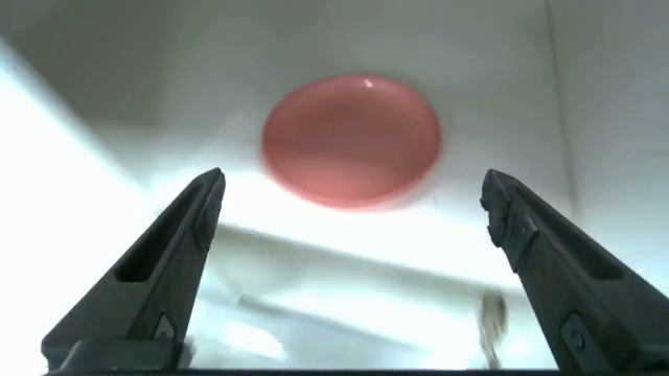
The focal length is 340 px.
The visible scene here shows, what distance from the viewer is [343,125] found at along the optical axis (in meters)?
0.353

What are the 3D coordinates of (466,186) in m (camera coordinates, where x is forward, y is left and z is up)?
(0.312, -0.124, 0.002)

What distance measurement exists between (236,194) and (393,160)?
0.154m

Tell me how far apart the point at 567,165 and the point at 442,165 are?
0.374ft

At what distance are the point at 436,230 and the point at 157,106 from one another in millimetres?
338

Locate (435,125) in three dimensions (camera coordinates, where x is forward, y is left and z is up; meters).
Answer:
(0.335, -0.103, 0.062)

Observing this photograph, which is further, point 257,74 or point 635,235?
point 257,74

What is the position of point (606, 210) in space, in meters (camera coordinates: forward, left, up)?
(0.255, -0.209, -0.017)

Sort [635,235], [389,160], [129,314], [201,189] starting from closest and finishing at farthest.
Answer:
[129,314] < [201,189] < [635,235] < [389,160]

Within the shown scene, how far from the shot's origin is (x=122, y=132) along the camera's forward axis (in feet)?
1.255

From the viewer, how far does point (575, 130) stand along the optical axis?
1.035 ft

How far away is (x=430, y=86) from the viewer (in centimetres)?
37.0

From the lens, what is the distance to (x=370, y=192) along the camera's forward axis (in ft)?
1.001

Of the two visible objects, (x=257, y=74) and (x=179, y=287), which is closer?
(x=179, y=287)

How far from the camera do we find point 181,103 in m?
0.393

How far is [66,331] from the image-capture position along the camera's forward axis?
0.062 m

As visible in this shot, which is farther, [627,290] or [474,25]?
[474,25]

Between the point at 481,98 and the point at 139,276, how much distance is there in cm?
36.4

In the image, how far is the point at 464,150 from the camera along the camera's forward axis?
1.083ft

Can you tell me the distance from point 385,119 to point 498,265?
17.4 cm

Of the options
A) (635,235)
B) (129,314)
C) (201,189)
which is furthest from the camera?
(635,235)

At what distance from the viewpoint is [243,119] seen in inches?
14.65

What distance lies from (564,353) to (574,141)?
0.992 ft
